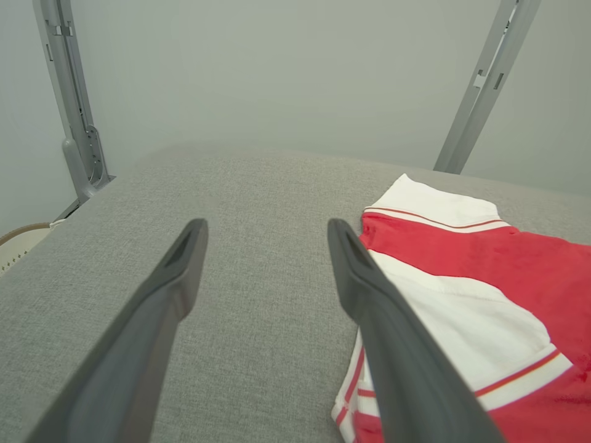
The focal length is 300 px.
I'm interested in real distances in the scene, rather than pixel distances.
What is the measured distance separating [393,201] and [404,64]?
480 millimetres

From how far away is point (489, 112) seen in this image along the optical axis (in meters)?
0.757

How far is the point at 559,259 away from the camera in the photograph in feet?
1.045

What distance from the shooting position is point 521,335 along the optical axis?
237 millimetres

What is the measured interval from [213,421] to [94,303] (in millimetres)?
129

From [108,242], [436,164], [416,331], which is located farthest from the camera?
[436,164]

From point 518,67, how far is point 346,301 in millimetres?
858

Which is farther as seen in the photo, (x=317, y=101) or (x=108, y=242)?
(x=317, y=101)

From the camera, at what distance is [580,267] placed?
1.020 feet

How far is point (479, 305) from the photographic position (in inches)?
9.97

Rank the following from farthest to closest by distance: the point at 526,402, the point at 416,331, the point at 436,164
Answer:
the point at 436,164 → the point at 526,402 → the point at 416,331

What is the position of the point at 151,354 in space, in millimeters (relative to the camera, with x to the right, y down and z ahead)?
(-32, 30, 64)

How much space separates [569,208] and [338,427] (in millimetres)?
482

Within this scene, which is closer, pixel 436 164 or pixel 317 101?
pixel 317 101

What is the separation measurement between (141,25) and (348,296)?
846mm

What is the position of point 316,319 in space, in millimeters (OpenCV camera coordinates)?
(16, 76, 240)

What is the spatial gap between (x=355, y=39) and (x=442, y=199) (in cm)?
46.9

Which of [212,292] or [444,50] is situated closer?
[212,292]

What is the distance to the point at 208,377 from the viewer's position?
0.196m

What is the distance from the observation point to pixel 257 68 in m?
0.713

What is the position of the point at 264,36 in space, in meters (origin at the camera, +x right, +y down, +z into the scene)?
(-0.071, -0.428, 0.675)

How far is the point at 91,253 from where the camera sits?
26.1cm

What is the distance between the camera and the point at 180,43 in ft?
2.237
